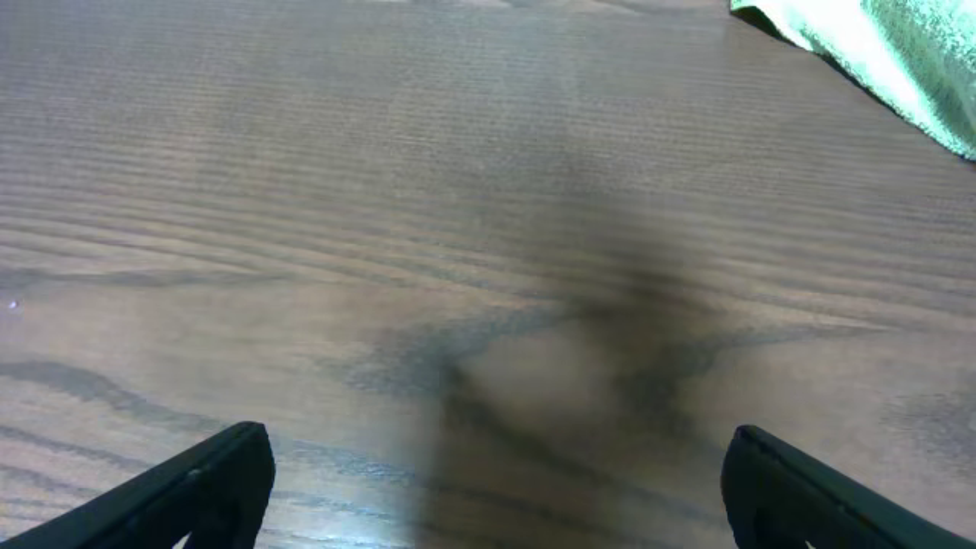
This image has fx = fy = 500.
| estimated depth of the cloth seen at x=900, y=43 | 9.3 inches. |
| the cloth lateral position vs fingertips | Right by 7.8 inches. |
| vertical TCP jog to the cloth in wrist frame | Up by 2.7 inches. |
